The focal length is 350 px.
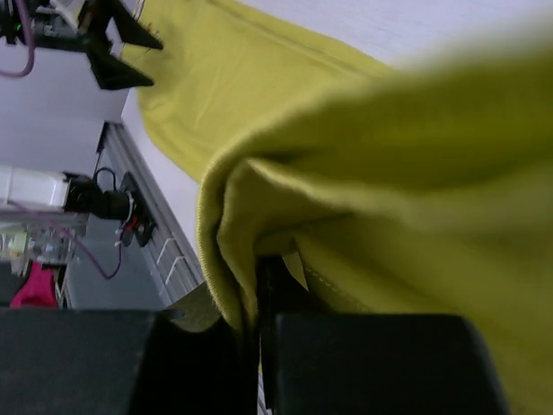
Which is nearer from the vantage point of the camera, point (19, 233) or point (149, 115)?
point (149, 115)

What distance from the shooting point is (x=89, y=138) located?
94.3 centimetres

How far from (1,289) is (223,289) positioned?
7.244 ft

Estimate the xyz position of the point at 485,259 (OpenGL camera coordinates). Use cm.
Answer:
(15.0, -3.7, -25.2)

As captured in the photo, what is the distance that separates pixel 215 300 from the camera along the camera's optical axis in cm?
8.6

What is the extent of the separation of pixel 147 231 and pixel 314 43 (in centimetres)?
49.3

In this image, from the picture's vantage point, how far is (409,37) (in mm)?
330

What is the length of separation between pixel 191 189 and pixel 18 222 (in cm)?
65.6

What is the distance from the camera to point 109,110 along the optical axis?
0.930 metres

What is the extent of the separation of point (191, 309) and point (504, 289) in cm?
24.8

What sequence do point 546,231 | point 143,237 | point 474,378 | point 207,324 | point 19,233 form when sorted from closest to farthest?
point 474,378 → point 207,324 → point 546,231 → point 143,237 → point 19,233

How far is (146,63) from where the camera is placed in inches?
26.76

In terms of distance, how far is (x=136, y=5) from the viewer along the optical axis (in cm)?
79.5

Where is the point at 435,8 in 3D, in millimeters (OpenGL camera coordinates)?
(142, 177, -314)

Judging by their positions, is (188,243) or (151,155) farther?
(151,155)

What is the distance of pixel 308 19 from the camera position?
16.90 inches

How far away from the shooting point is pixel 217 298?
8.6 cm

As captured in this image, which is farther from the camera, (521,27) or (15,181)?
(15,181)

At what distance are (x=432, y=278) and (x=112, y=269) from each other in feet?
2.564

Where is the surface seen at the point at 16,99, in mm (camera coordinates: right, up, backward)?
(-598, 249, -796)

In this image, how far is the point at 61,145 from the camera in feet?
2.994

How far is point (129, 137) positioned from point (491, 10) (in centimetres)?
76.1

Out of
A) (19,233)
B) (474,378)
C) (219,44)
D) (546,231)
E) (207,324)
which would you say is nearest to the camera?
(474,378)
